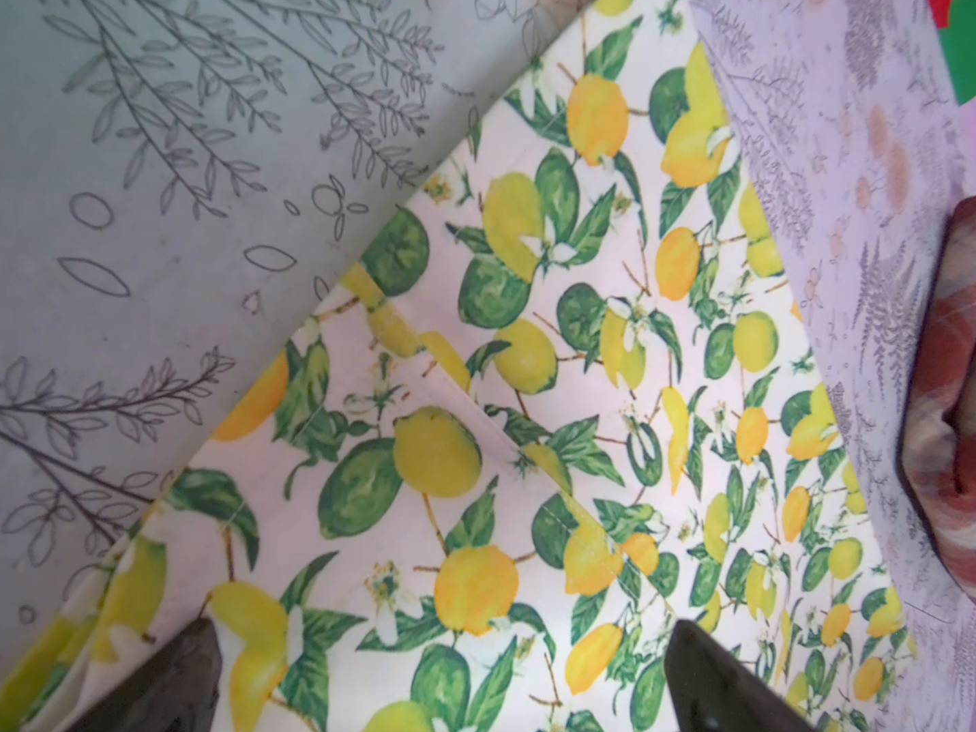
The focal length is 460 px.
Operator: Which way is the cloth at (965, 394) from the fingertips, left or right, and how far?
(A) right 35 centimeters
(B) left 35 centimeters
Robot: (A) right 35 centimeters
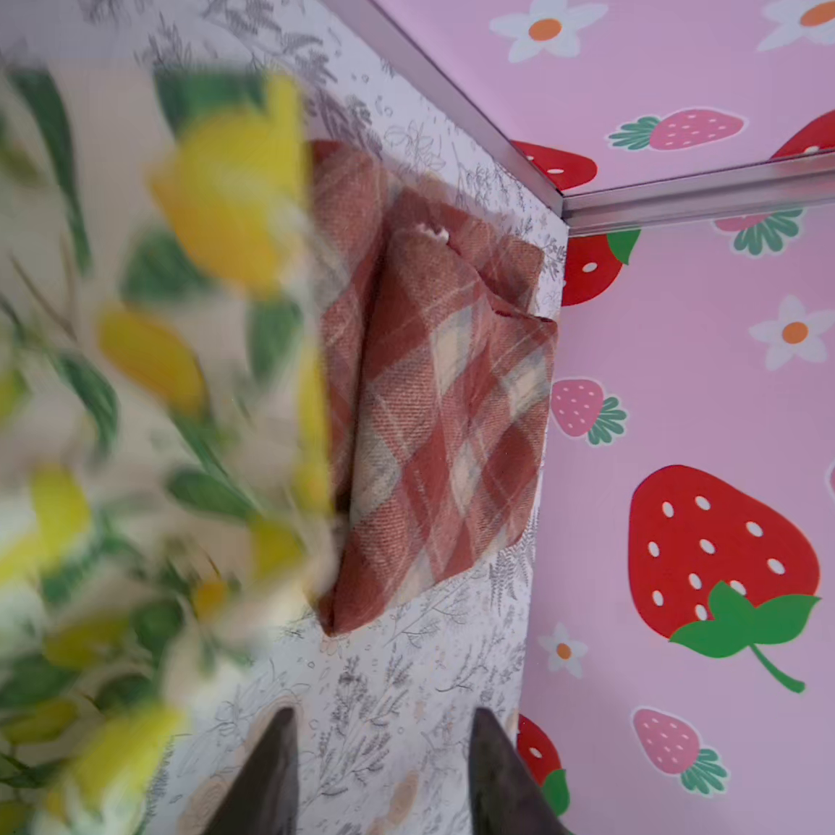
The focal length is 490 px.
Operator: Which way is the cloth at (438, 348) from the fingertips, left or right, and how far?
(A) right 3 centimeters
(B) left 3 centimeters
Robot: (A) right 3 centimeters
